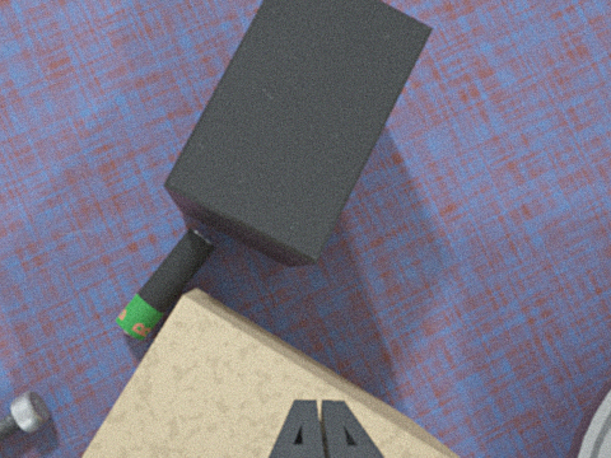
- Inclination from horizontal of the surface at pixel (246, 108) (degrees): 0
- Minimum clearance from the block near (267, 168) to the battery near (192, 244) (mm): 5
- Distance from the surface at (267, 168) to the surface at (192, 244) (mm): 69
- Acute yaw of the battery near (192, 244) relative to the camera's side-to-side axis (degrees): 52
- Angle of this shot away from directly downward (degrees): 10
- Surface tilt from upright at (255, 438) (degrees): 90
